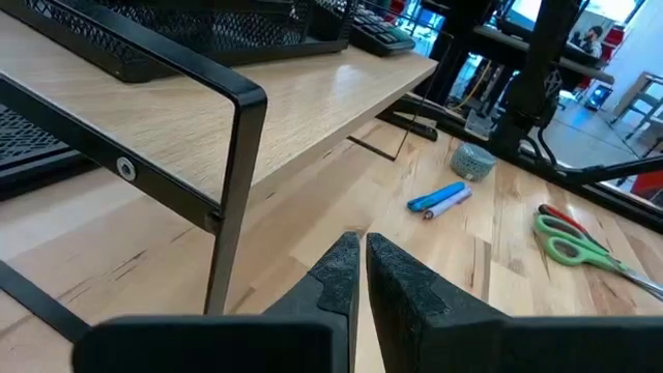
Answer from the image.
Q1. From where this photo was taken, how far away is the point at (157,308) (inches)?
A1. ~8.3 inches

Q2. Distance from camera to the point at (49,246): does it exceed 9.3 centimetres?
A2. yes

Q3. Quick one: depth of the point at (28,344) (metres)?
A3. ~0.174 metres

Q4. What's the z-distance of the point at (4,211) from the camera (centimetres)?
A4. ~23.3 centimetres

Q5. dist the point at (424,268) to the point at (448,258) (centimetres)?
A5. ~29.2 centimetres

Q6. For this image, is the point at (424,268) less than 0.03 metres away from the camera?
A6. no

